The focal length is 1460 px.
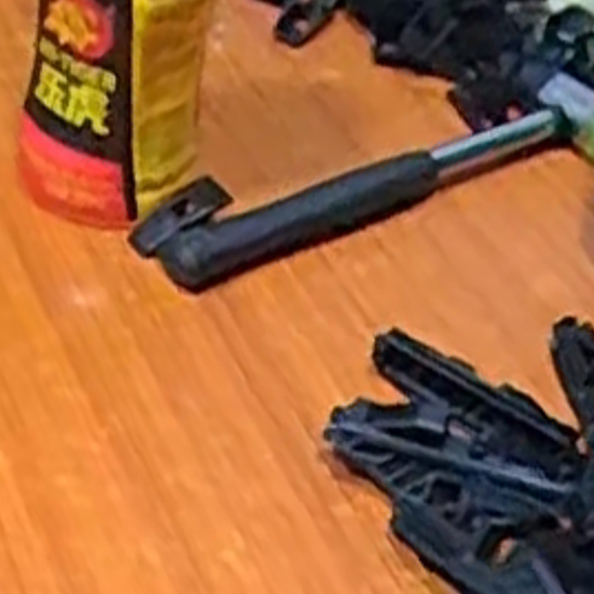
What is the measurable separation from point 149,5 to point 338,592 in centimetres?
21.3

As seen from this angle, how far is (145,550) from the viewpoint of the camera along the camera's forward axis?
1.461 feet

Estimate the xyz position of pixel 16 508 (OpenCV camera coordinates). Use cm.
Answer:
(-8.7, 6.6, 45.0)

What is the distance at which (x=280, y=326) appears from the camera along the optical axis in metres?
0.545

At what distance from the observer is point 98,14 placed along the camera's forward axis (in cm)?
52.2

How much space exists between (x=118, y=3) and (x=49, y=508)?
0.600ft

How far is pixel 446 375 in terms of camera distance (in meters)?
0.505

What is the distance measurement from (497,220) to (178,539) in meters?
0.236

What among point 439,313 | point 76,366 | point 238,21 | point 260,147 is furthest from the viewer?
point 238,21

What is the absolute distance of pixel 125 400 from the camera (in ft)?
1.633

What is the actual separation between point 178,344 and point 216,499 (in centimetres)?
7.7

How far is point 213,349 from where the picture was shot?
0.528 meters

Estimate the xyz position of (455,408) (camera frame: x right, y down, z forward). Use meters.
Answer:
(0.053, 0.037, 0.492)

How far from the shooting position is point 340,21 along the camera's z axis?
0.724 meters

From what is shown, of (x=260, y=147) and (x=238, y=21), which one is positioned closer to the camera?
(x=260, y=147)

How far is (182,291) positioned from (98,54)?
0.306 ft

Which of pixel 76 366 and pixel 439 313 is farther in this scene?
pixel 439 313

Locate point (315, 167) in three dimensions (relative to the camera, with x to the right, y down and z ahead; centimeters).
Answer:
(0.8, -5.6, 62.4)

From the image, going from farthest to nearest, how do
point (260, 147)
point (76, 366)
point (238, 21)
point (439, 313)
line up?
point (238, 21) → point (260, 147) → point (439, 313) → point (76, 366)

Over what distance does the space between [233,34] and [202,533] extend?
323mm

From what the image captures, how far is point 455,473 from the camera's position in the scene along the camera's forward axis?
1.555 feet

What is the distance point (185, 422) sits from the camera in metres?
0.496
